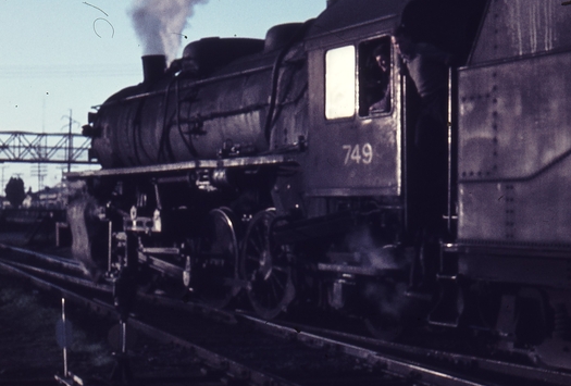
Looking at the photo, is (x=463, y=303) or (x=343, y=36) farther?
(x=343, y=36)

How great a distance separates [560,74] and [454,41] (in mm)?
1934

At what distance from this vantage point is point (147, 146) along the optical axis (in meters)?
14.8

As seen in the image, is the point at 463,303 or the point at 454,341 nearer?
the point at 463,303

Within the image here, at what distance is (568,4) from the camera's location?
6.70 m

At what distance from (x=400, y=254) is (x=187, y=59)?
648 centimetres

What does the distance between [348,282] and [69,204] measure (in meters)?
9.73

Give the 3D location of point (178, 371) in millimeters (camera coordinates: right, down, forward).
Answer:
(-992, 1659, 8154)

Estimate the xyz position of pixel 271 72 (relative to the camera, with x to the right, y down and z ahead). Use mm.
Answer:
(-181, -1547, 11178)

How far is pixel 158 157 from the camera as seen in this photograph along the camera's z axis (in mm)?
14483

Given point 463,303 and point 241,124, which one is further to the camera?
point 241,124

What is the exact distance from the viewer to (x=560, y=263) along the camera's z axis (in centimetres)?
674

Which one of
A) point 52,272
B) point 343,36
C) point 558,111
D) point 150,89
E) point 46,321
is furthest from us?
point 52,272

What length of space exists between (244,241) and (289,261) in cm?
151

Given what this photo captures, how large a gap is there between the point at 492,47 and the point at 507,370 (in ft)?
9.18

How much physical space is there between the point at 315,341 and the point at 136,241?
21.4 feet

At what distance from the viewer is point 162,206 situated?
45.2 feet

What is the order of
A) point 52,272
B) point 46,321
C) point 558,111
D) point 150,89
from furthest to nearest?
point 52,272, point 150,89, point 46,321, point 558,111

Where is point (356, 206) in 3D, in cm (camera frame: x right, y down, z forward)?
(75, 14, 932)

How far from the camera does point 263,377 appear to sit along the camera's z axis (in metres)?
7.36

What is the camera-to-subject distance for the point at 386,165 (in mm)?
8698

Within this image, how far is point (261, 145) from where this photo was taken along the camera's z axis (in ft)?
36.9

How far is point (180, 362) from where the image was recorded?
8622 mm
